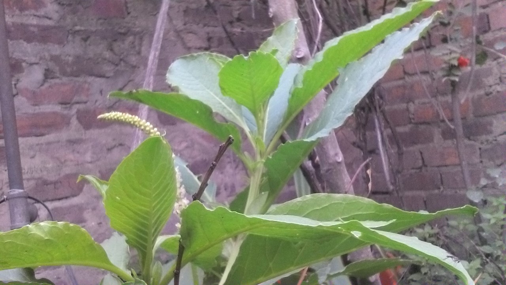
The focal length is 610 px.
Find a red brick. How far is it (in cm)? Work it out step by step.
Pixel: (57, 93)
Opposite edges: (19, 94), (89, 91)
Size in the image = √((89 − 19)² + (94 − 91)²) = 70 px
Physical size ≈ 22.0 cm
Distance from the camera = focal length × physical size ÷ size in the image = 610 × 22.0 ÷ 70 = 191.7 cm
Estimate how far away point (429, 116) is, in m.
2.501
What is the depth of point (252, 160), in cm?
123.7
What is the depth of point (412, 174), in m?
2.590
